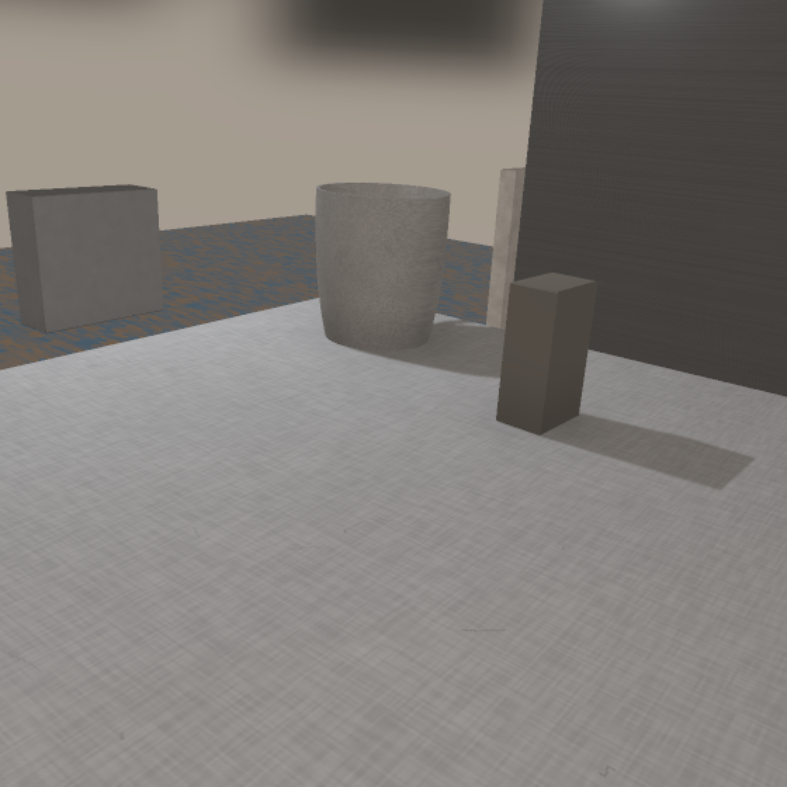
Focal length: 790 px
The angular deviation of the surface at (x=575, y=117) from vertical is 0°.
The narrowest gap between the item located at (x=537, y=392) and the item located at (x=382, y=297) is 120 millimeters.
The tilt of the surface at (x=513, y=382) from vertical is 0°.
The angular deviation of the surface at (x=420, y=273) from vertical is 4°.
